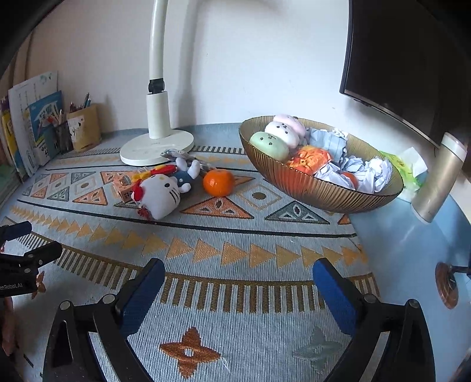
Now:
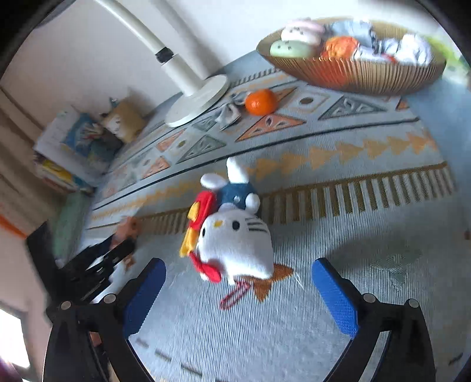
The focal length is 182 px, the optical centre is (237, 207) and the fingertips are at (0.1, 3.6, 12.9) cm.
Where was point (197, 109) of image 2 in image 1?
[154, 158]
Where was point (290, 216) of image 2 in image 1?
[221, 305]
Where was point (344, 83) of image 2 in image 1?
[301, 193]
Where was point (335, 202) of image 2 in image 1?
[266, 301]
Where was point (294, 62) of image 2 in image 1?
[266, 158]
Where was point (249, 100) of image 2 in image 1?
[209, 176]
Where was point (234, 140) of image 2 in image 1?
[179, 210]
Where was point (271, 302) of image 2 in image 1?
[197, 379]
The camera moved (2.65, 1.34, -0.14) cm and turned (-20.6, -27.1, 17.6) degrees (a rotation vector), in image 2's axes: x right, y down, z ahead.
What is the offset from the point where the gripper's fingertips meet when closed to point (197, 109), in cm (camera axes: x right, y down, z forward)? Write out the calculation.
In image 1: (154, 158)
Lens distortion: too large to triangulate
Depth ≈ 26.8 cm
Right of the camera ≈ -6.6 cm
Down from the camera ≈ -16.6 cm
Offset = (right, down, depth) − fingertips = (-6.6, -16.6, 26.8) − (0.1, 3.6, 12.9) = (-6.7, -20.2, 13.9) cm
Between the fingers? no
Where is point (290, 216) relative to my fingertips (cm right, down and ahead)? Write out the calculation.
In image 1: (221, 305)
Lens distortion: noticeable, but triangulation still works here
Without the rotation = (221, 305) rotated by (20.6, 27.1, -17.6) degrees = (328, 224)
Disparity in x = 328 − 290 = 38 px
Pixels from centre = 328 − 237 = 91 px
Depth = (focal length × move right − pixels from centre × move ahead) / disparity = (182 × 2.65 − 91 × (-0.14)) / 38 = (482.3 − (-12.74)) / 38 = 495.04 / 38 = 13.0 cm
Right of the camera = (x − centre x) × depth / focal length = (290 − 237) × 13.0 / 182 = 3.8 cm
Down from the camera = (y − centre y) × depth / focal length = (216 − 207) × 13.0 / 182 = 0.6 cm
Offset = (right, down, depth) − fingertips = (3.8, 0.6, 13.0) − (0.1, 3.6, 12.9) = (3.7, -3.0, 0.1) cm
Between the fingers? no
